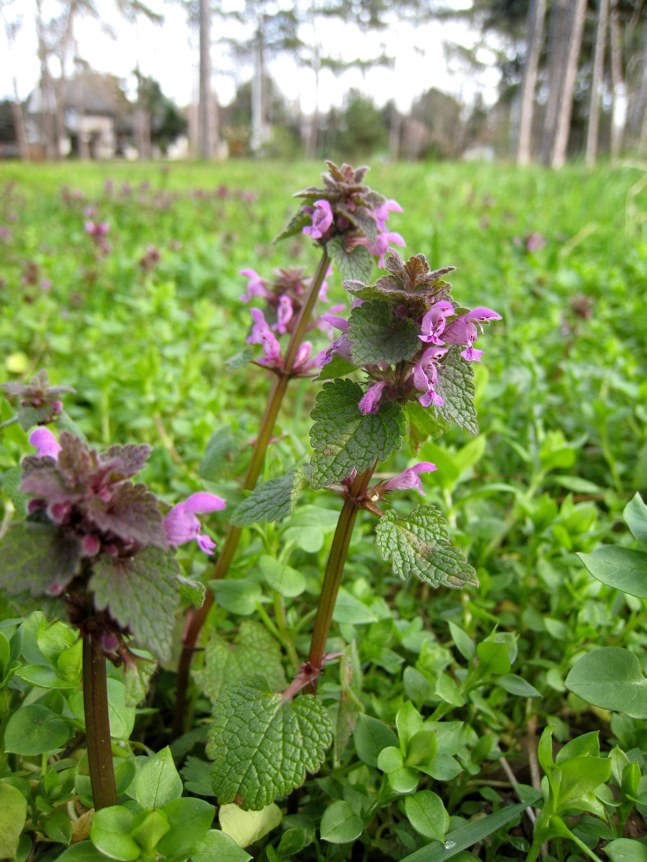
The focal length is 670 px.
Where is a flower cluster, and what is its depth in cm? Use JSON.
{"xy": [104, 499], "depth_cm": 12.0}
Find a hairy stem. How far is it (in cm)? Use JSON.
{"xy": [247, 485], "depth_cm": 19.4}
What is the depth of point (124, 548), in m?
0.122
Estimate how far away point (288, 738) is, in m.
0.144
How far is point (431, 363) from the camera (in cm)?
13.9
